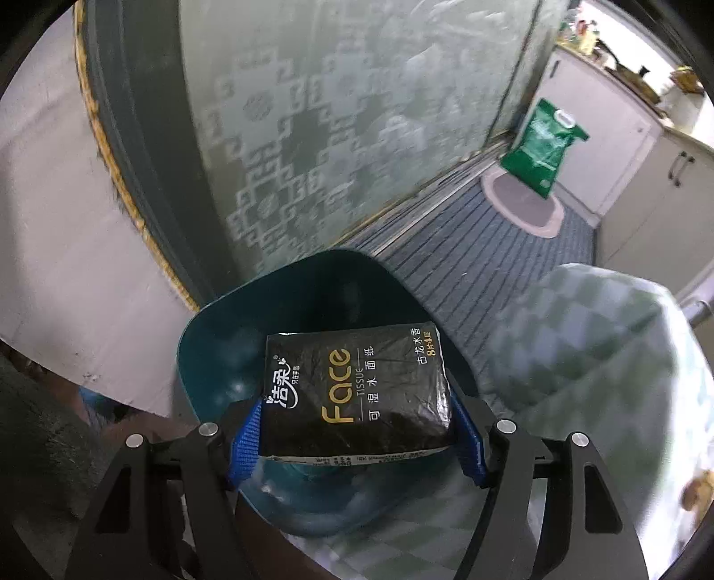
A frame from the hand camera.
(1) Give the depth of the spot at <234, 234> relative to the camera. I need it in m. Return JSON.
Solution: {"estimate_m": 0.270}
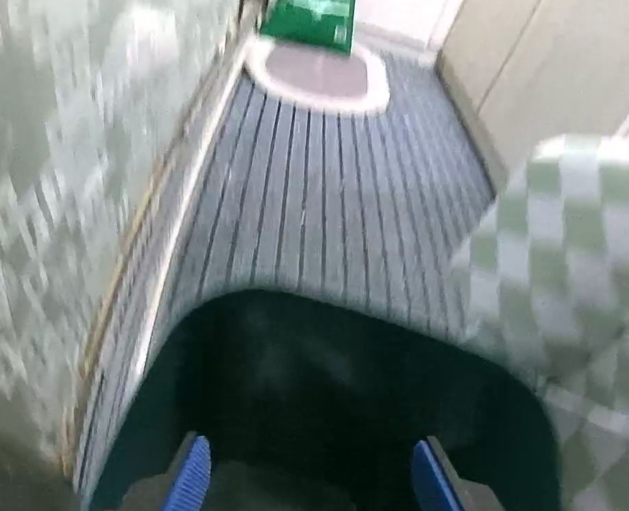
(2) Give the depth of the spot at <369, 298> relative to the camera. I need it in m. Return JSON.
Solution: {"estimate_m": 0.604}
